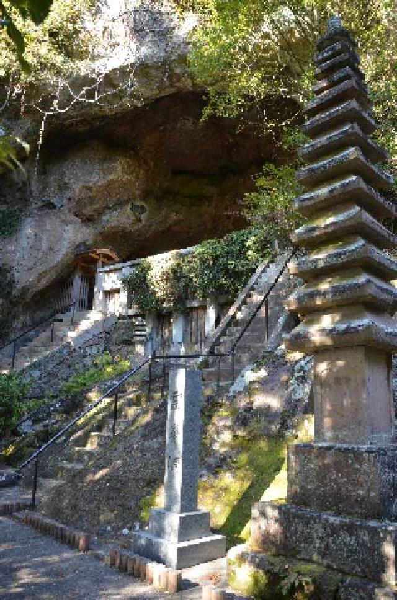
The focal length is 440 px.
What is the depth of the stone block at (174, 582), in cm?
456.6
